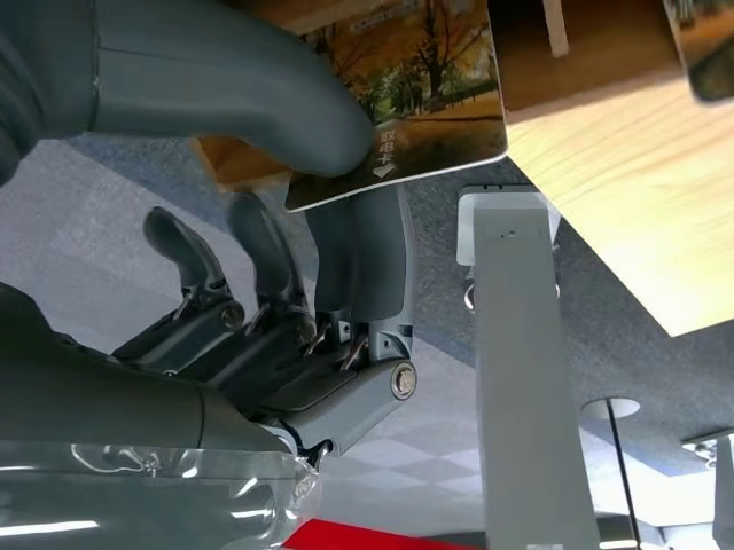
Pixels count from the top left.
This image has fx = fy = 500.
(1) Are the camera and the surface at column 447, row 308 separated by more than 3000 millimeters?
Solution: no
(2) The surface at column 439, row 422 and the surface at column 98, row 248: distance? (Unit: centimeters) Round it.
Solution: around 185 centimeters
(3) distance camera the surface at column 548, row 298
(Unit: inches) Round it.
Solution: around 47 inches
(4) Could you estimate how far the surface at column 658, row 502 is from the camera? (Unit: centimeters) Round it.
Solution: around 400 centimeters
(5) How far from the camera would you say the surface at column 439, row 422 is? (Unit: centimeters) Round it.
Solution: around 266 centimeters
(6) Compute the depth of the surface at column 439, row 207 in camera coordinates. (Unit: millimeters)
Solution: around 1423 millimeters
